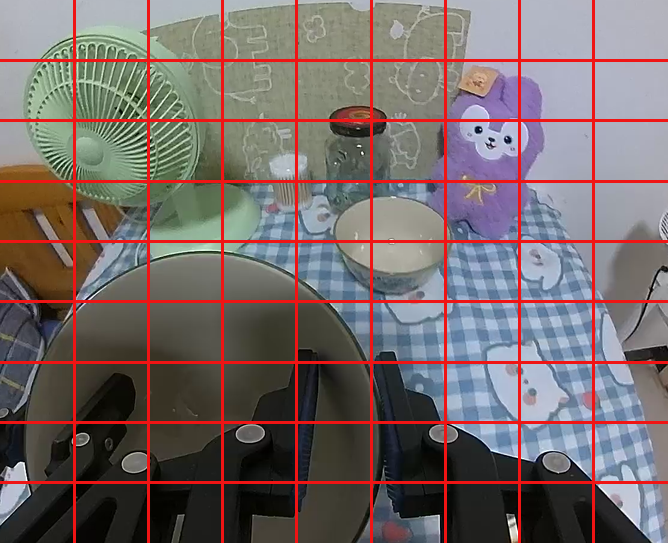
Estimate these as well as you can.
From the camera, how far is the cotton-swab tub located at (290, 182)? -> 48.6 centimeters
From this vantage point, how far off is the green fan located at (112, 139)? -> 27.8 centimeters
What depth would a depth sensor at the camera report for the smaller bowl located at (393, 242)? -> 42.8 centimeters
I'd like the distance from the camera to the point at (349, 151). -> 43.4 centimeters
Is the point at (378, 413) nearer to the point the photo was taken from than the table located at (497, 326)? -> yes
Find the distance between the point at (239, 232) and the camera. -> 48.2 centimeters
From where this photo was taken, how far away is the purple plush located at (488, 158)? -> 41.5 centimeters
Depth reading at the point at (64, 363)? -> 11.2 centimeters
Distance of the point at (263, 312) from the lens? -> 12.7 centimeters
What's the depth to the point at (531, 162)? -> 41.4 centimeters
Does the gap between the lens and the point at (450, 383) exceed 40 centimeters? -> no
